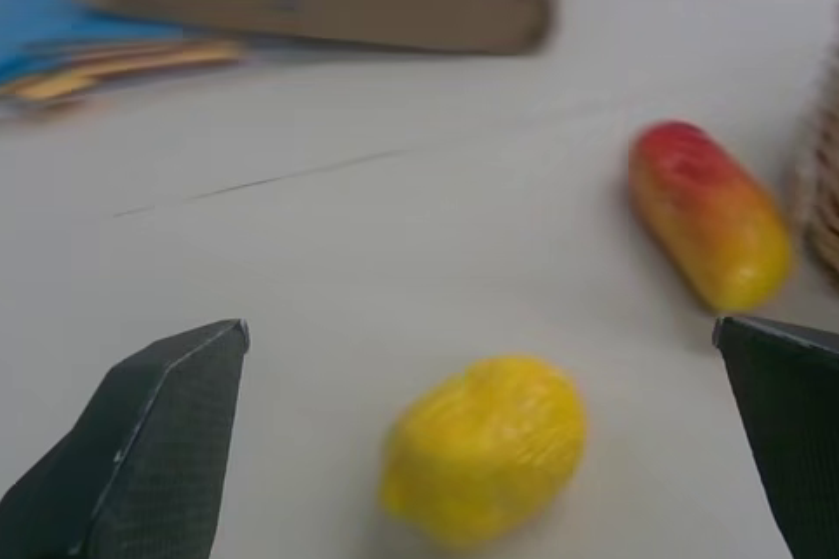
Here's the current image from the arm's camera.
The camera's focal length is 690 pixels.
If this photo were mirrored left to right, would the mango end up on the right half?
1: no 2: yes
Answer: 1
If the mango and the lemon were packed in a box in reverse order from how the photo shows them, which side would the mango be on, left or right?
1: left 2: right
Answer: 1
